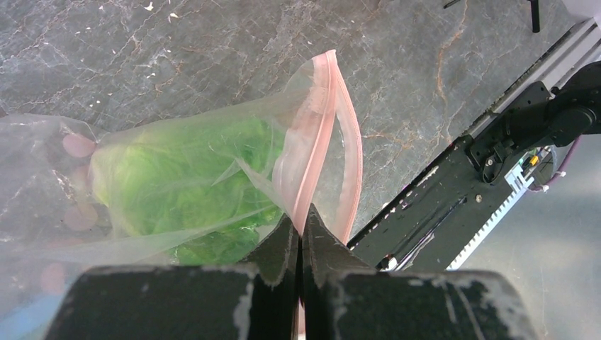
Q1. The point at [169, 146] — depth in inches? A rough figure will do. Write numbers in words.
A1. thirteen inches

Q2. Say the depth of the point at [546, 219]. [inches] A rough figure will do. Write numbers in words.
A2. nineteen inches

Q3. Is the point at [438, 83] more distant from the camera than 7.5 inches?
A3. yes

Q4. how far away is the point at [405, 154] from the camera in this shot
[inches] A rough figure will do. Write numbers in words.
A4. sixteen inches

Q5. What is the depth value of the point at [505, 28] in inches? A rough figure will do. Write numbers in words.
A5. nineteen inches

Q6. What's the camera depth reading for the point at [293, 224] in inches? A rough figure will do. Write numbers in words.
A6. four inches

